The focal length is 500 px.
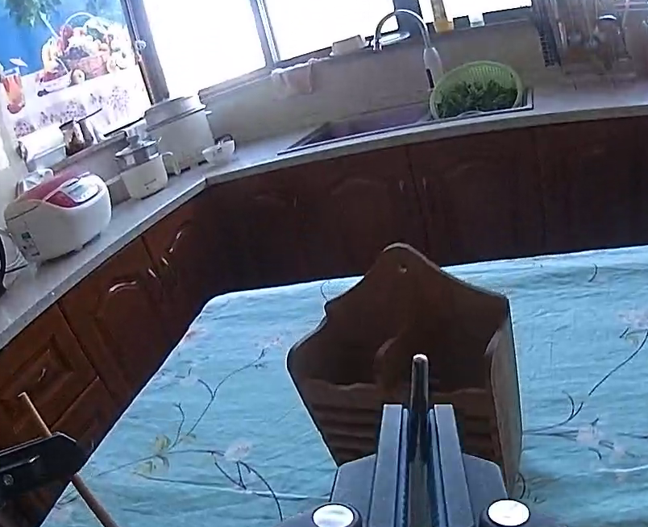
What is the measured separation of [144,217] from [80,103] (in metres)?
0.93

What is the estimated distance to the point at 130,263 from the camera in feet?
4.49

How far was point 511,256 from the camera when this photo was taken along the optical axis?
1.43 meters

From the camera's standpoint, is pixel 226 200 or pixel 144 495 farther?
pixel 226 200

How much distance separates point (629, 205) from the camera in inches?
48.17

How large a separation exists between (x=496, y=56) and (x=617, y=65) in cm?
45.8

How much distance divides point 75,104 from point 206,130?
0.63 metres

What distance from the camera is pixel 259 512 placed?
1.299ft

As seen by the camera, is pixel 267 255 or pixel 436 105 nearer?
pixel 436 105

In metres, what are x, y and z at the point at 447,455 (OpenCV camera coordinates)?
(0.023, 0.037, 0.088)

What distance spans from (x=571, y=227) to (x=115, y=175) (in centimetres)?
167.2

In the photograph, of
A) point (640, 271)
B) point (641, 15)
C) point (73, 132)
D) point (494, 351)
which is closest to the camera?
point (494, 351)

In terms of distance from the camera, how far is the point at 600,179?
48.34 inches

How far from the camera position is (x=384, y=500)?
7.6cm

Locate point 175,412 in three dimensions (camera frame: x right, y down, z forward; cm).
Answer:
(-18.9, 17.9, 57.8)

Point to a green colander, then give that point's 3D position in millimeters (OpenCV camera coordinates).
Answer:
(472, 93), at (469, -566, 1508)

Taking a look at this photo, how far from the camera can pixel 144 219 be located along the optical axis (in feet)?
4.66

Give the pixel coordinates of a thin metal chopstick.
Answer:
(417,383)

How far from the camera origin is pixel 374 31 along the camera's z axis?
1.77 metres

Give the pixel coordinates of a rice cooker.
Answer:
(57, 214)
